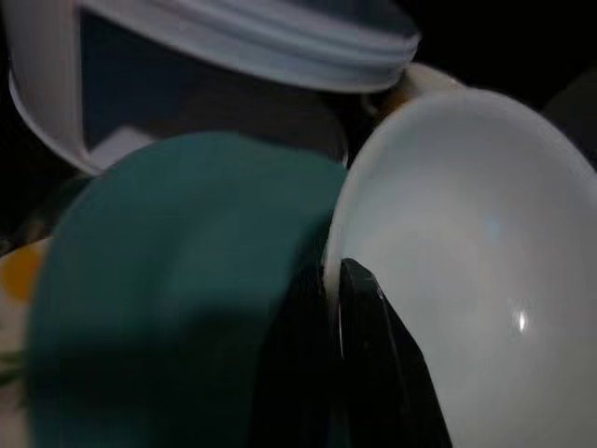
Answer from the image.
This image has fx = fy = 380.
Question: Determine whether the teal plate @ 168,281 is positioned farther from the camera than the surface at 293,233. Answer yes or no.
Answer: No.

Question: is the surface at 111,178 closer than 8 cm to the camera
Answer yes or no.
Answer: No.

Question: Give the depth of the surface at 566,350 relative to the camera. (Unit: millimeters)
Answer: 154 mm.

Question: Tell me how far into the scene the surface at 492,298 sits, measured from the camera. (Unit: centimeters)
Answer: 16.4 cm.

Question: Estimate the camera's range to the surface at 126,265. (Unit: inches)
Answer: 5.4 in.

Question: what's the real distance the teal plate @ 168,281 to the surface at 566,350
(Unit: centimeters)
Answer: 16.2 cm.

